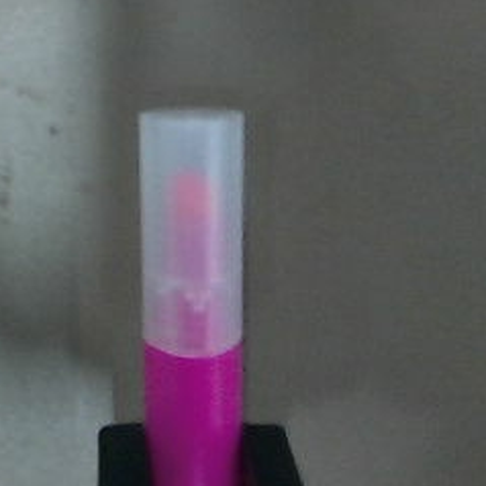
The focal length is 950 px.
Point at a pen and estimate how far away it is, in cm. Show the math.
Position in the image: (190, 148)
Edge pixels: (146, 371), (241, 371)
Size in the image = 241 - 146 = 95 px
Physical size ~ 1.4 cm
Depth = focal length * physical size / size in the image = 950 * 1.4 / 95 = 14.0 cm
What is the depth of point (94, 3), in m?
0.163
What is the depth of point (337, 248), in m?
0.170
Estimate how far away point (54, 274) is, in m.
0.171
